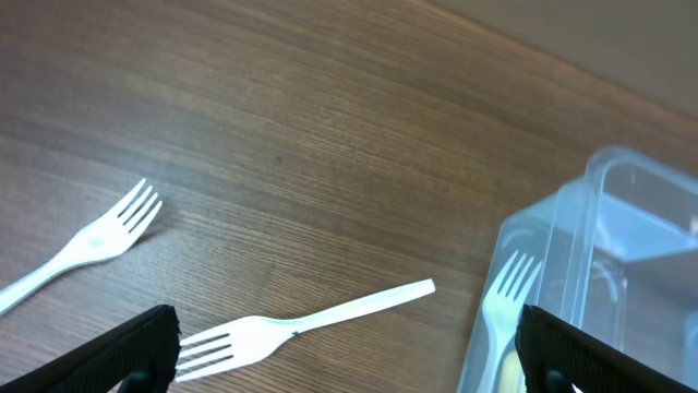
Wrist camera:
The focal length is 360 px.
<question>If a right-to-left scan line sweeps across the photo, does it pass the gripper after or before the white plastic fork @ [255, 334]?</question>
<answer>before</answer>
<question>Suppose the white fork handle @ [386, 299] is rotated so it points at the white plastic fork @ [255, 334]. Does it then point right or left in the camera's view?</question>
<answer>left</answer>
